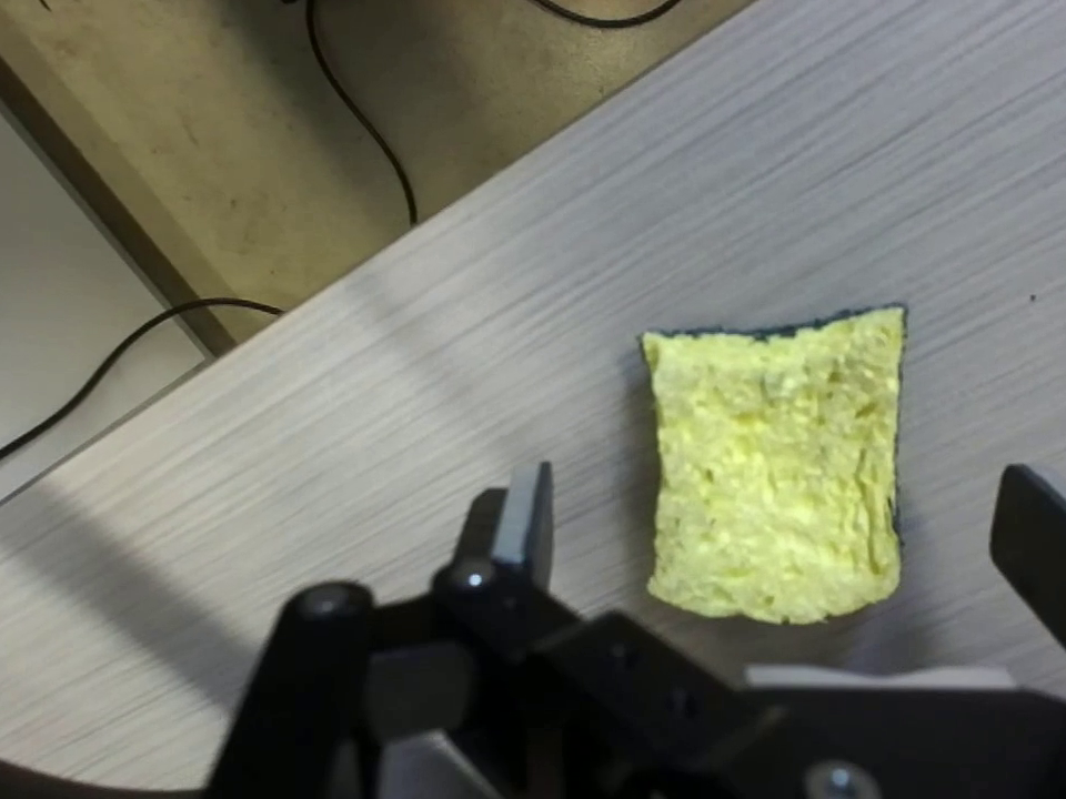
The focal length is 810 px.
For the yellow sponge at pixel (776, 445), the width is 46mm.
